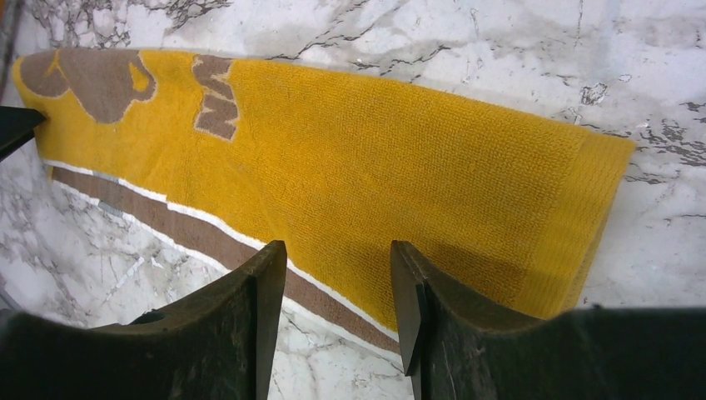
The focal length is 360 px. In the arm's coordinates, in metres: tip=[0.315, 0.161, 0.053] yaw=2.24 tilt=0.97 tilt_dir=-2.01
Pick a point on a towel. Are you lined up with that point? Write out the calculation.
Towel: pixel (241, 153)
Where the gripper would land if lowered straight down: (377, 237)
Offset right in the image ~ -0.092 m
Offset up in the image ~ 0.045 m
Image right, in the arm's axes = (cos(yaw), sin(yaw)) = (cos(2.24), sin(2.24)) = (-0.620, 0.784)
Image up, in the arm's axes = (-sin(yaw), cos(yaw)) = (-0.784, -0.620)
Move = offset right * image right + offset up * image up = -0.092 * (-0.620, 0.784) + 0.045 * (-0.784, -0.620) = (0.022, -0.100) m
New position = tip + move = (0.315, 0.161) + (0.022, -0.100) = (0.337, 0.061) m
Length of the move = sqrt(0.022**2 + (-0.100)**2) = 0.102 m
Lined up (within 0.02 m)? 0.102 >= 0.02, so no
